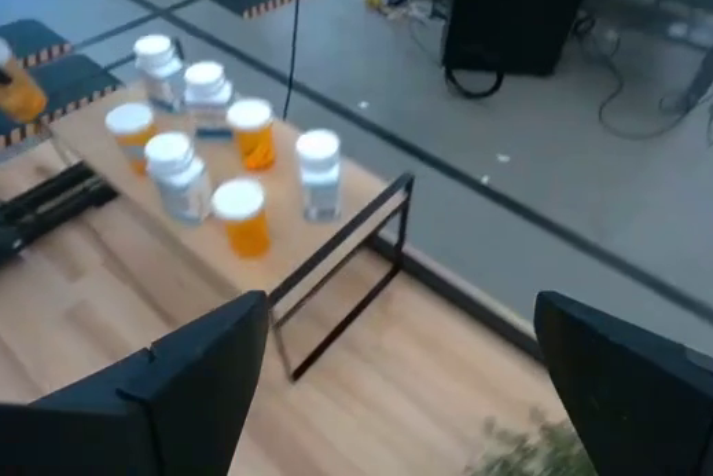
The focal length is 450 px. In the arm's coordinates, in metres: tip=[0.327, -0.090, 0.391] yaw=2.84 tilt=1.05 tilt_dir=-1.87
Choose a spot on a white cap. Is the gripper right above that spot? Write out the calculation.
White cap: at (238, 196)
Going straight down, the gripper lands: below the picture
Offset right in the picture ~ -0.123 m
Offset up in the picture ~ 0.216 m
Picture right, in the arm's axes = (cos(yaw), sin(yaw)) = (cos(2.84), sin(2.84)) = (-0.955, 0.297)
Picture up, in the arm's axes = (-sin(yaw), cos(yaw)) = (-0.297, -0.955)
Move = offset right * picture right + offset up * picture up = -0.123 * (-0.955, 0.297) + 0.216 * (-0.297, -0.955) = (0.053, -0.243) m
Target = tip + move = (0.327, -0.090) + (0.053, -0.243) = (0.380, -0.333) m
Length of the move = sqrt(0.053**2 + (-0.243)**2) = 0.249 m
Lined up (within 0.02 m)? 0.249 >= 0.02, so no
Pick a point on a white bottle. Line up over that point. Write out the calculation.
White bottle: at (177, 167)
Going straight down, the gripper lands: below the picture
Offset right in the picture ~ -0.180 m
Offset up in the picture ~ 0.243 m
Picture right, in the arm's axes = (cos(yaw), sin(yaw)) = (cos(2.84), sin(2.84)) = (-0.955, 0.297)
Picture up, in the arm's axes = (-sin(yaw), cos(yaw)) = (-0.297, -0.955)
Move = offset right * picture right + offset up * picture up = -0.180 * (-0.955, 0.297) + 0.243 * (-0.297, -0.955) = (0.100, -0.286) m
Target = tip + move = (0.327, -0.090) + (0.100, -0.286) = (0.427, -0.376) m
Length of the move = sqrt(0.100**2 + (-0.286)**2) = 0.303 m
Lined up already (within 0.02 m)? 0.303 >= 0.02, so no
